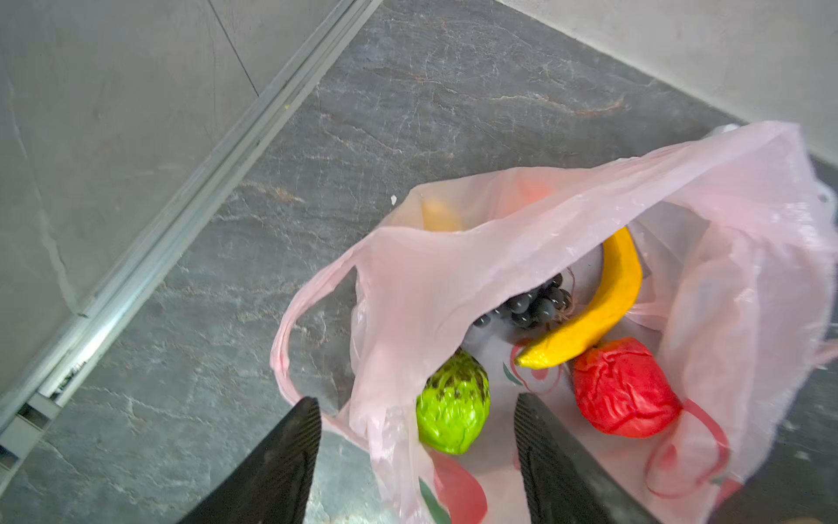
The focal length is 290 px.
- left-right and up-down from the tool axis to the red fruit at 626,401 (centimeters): right by 15.9; down by 10.8
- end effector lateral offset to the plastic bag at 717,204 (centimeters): right by 23.5
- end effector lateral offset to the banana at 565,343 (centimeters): right by 12.7
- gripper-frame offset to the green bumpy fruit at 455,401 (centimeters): right by 2.7; down by 9.1; forward by 7.6
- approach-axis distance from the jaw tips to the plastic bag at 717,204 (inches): 6.1
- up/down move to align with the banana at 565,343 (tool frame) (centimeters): down by 9.1
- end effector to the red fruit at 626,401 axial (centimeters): 8.7
